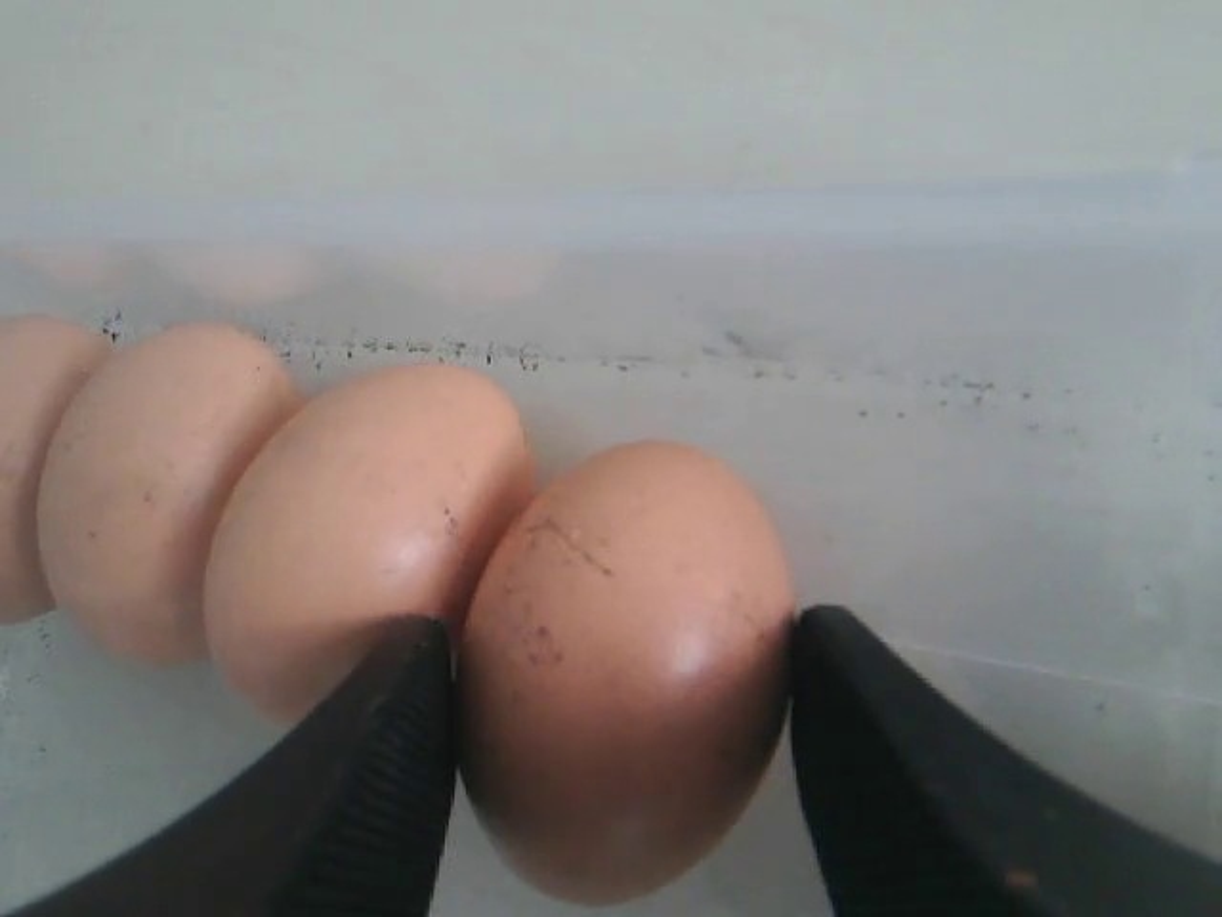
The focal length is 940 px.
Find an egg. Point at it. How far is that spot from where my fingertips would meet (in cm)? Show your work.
Where the fingertips would meet: at (620, 685), depth: about 12.0 cm
Egg: at (625, 673), depth: about 10.0 cm
Ahead = object depth - fingertip depth = 10.0 - 12.0 = -2.0 cm
Right of the fingertips: about 0.0 cm
Down from the fingertips: about -0.7 cm
Total distance = sqrt(ahead^2 + right^2 + down^2) = sqrt((-2.0)^2 + 0.0^2 + (-0.7)^2) = 2.1 cm
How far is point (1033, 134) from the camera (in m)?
0.146
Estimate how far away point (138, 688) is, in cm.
19.7
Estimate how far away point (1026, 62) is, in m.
0.149
